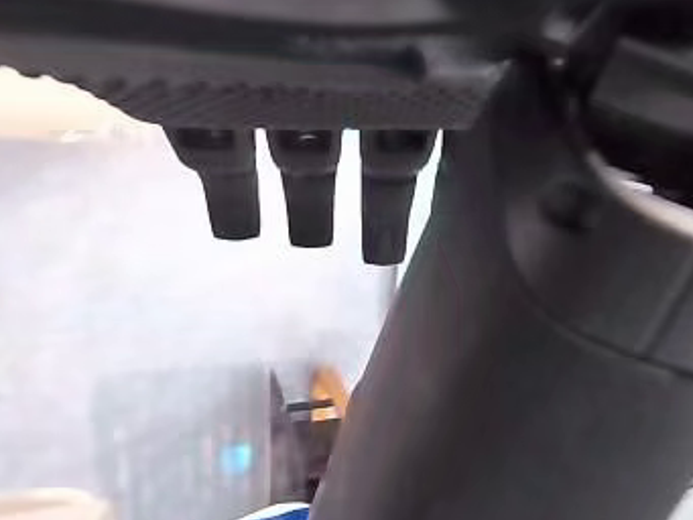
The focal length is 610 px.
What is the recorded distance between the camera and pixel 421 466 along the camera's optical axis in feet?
0.242

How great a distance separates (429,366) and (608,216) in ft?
0.090

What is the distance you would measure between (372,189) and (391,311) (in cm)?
5.9

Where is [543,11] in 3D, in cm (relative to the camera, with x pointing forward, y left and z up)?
(5.0, -1.6, 2.0)

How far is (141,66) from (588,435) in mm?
58

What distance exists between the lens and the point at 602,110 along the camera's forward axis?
0.053m

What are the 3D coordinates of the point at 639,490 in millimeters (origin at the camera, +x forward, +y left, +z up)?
(64, -32, -26)

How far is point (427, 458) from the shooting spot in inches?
2.87

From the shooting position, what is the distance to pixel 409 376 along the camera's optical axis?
0.242 ft

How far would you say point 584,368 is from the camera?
0.059 meters

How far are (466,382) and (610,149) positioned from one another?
29 millimetres

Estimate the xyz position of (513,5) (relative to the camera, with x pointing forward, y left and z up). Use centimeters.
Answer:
(4.9, -1.3, 2.0)

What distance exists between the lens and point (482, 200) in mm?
62

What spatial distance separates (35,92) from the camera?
0.303 m

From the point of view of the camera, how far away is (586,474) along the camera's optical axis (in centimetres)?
6.4

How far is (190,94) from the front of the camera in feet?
0.217

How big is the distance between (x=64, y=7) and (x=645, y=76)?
48 mm

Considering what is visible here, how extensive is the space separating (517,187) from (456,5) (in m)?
0.018
